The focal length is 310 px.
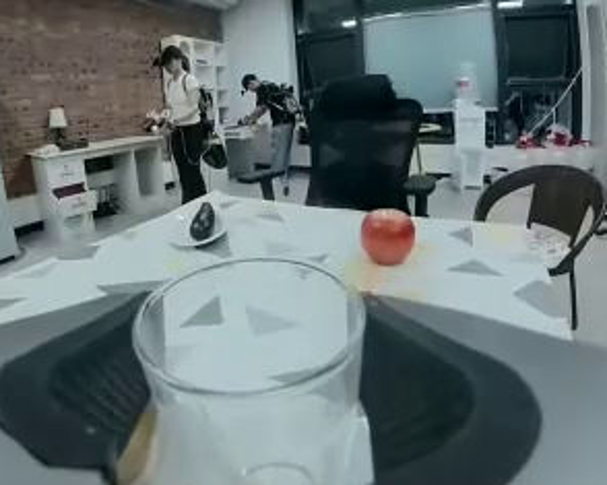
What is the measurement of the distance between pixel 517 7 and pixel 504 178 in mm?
2988

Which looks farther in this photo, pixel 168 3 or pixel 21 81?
pixel 168 3

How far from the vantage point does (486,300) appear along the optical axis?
368mm

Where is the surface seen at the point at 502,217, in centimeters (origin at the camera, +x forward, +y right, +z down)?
(139.3, 93.2, -7.0)

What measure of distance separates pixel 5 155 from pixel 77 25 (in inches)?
59.20

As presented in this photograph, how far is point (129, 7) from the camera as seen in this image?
97.65 inches

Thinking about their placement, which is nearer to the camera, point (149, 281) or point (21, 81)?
point (149, 281)

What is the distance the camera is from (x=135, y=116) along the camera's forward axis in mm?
3026

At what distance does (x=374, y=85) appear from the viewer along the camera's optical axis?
1175 mm

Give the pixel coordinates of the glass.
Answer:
(250, 413)

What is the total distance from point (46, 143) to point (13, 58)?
85.9 cm

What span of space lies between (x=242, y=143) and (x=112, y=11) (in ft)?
7.69

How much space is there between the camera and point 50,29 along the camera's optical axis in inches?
73.59

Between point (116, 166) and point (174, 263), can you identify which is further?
point (116, 166)

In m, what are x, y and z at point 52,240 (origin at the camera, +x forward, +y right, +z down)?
(2.231, -2.117, 0.112)

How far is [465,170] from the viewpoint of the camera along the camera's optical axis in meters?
2.99

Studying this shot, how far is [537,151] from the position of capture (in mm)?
2729

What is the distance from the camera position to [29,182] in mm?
2198
